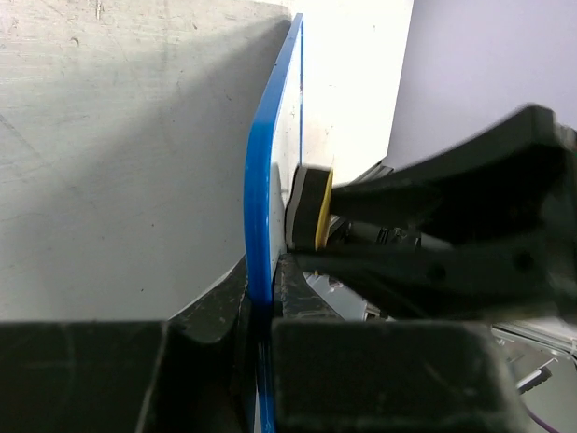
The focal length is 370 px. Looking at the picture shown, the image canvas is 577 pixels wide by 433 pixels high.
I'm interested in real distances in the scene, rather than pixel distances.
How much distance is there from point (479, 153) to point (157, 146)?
0.176 metres

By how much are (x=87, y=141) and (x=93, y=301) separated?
0.093m

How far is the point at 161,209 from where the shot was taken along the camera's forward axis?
0.240m

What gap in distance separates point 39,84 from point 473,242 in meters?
0.213

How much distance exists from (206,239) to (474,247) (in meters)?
0.205

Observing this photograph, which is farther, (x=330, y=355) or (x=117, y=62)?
(x=117, y=62)

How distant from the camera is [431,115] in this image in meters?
0.760

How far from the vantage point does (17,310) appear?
172 mm

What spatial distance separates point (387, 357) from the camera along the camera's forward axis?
0.032 m

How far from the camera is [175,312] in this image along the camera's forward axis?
0.282 m

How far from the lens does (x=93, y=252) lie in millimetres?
203

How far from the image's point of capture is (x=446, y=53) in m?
0.706

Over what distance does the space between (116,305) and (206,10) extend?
0.195 m

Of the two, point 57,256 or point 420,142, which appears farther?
point 420,142

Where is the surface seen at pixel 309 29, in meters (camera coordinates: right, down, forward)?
(0.020, -0.180, 0.351)

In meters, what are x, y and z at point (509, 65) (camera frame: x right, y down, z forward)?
(0.405, -0.276, 0.671)

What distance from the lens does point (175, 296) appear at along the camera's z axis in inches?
10.91

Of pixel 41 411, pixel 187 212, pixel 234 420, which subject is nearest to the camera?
pixel 41 411

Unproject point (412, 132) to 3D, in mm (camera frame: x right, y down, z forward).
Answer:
(266, -182, 790)

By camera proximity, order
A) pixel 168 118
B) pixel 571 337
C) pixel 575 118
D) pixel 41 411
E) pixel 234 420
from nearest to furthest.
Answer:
pixel 41 411, pixel 234 420, pixel 168 118, pixel 575 118, pixel 571 337

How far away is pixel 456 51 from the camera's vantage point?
698 millimetres

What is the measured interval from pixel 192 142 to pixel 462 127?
66.0 cm
